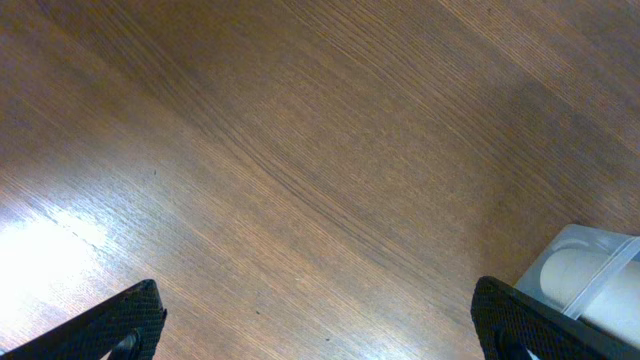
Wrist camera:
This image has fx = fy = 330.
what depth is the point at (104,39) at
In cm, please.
37.1

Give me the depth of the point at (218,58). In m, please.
0.367

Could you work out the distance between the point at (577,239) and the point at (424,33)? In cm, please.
27.7

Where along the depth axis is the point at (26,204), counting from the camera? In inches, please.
15.4

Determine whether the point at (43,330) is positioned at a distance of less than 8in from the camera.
no

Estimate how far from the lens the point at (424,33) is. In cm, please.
35.6

